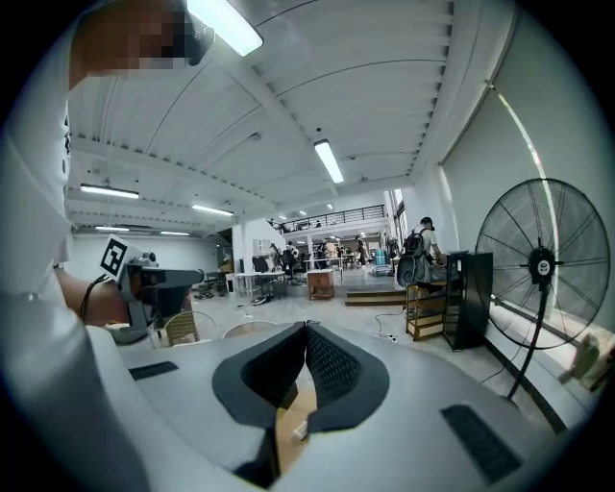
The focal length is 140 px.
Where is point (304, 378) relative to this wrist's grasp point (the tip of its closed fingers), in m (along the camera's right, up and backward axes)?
(-0.019, -1.241, -1.064)

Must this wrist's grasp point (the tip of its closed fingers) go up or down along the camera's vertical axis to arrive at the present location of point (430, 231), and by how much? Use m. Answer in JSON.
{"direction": "up", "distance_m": 0.339}

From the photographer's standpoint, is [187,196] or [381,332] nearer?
[381,332]

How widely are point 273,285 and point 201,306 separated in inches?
91.06

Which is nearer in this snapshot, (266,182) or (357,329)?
(357,329)

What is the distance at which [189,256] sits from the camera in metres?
5.045

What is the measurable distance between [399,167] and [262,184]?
3.160 meters

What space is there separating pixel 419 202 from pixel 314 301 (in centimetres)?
364.4

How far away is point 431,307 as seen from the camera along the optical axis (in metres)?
1.515

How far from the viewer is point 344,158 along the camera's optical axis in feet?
7.869

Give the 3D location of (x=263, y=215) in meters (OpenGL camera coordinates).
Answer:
(-1.434, 1.126, -4.645)

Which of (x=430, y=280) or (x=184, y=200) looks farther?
(x=184, y=200)

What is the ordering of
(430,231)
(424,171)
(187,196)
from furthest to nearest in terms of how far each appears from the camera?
1. (187,196)
2. (424,171)
3. (430,231)

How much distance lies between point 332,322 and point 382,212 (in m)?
5.469

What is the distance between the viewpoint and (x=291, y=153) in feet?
7.134

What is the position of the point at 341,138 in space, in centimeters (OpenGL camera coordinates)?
(53.9, 171.6, -189.0)

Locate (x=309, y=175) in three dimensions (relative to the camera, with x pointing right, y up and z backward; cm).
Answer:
(6.8, 162.8, -296.7)

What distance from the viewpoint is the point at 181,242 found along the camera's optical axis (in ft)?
15.864

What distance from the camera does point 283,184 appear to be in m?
3.236

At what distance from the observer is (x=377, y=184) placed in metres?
3.287

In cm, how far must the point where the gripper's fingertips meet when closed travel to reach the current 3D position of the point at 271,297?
445.1

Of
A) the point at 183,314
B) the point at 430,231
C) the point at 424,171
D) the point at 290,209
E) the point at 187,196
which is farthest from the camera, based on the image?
the point at 290,209

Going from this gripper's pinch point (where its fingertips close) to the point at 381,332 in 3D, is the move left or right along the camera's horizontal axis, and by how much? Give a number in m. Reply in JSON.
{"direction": "right", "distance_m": 1.099}

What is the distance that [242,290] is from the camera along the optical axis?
4.738 meters

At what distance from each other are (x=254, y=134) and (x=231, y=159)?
71.5cm

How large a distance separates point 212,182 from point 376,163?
10.983 feet

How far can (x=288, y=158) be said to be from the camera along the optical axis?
229.0 centimetres
